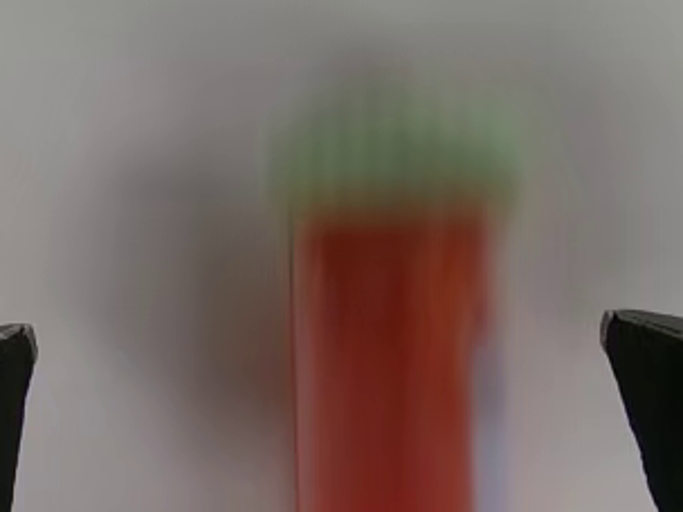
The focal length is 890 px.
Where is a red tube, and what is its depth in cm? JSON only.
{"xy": [392, 448], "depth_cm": 11.7}
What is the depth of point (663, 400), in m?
0.09
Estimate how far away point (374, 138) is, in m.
0.13
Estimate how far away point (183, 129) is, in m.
0.13
